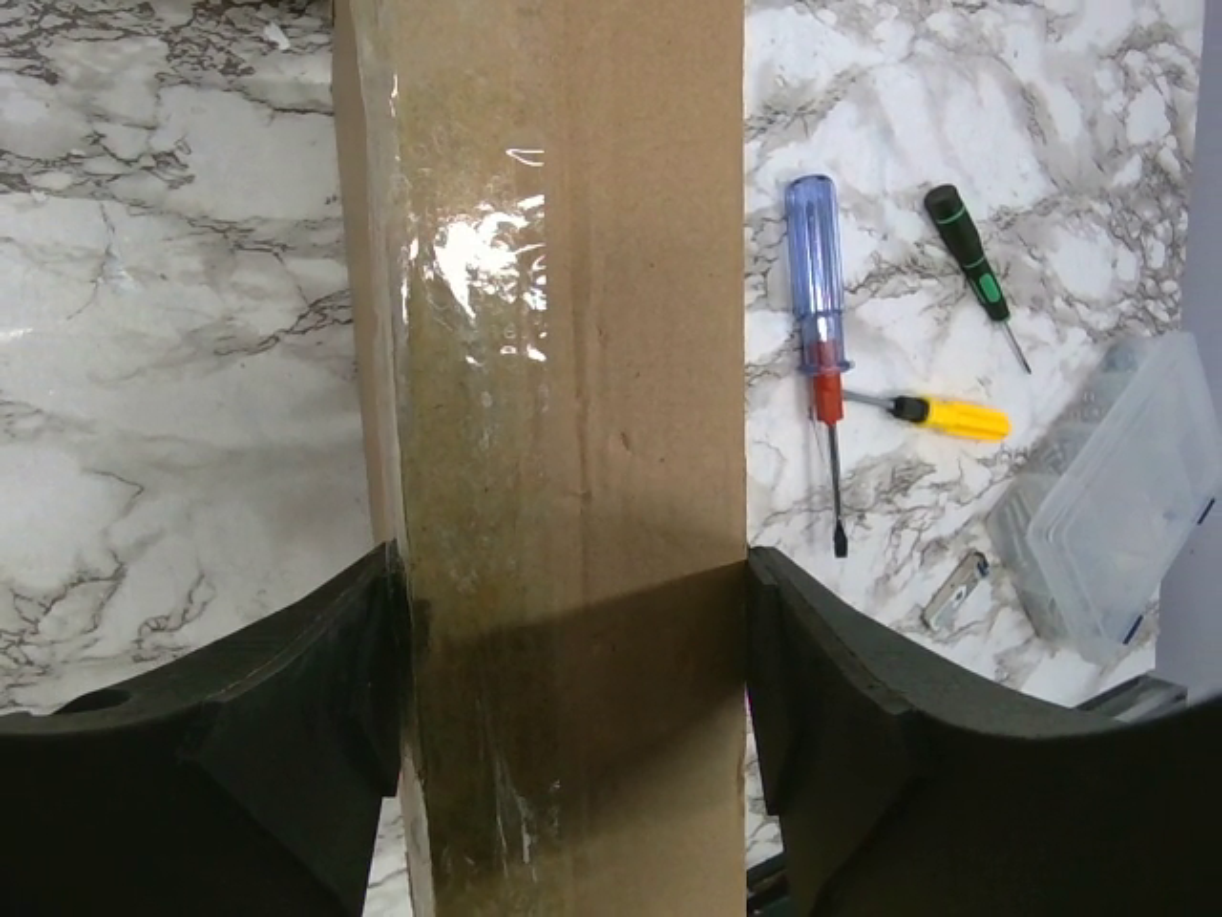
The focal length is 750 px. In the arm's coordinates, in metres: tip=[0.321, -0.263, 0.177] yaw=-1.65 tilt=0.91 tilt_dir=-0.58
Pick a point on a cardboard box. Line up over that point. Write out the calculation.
Cardboard box: at (541, 151)
Going straight down, the gripper lands at: (583, 562)
Gap right in the image ≈ -0.018 m
Gap up in the image ≈ 0.072 m
Image right, in the arm's axes = (cos(yaw), sin(yaw)) = (cos(-1.65), sin(-1.65)) = (-0.079, -0.997)
Image up, in the arm's axes = (-sin(yaw), cos(yaw)) = (0.997, -0.079)
Move = gap right · image right + gap up · image up = -0.018 · (-0.079, -0.997) + 0.072 · (0.997, -0.079) = (0.073, 0.012) m
Target = tip + move = (0.321, -0.263) + (0.073, 0.012) = (0.394, -0.251) m
Length of the move = √(0.073² + 0.012²) = 0.074 m
Lined up before moving (within 0.02 m)? 0.074 ≥ 0.02, so no
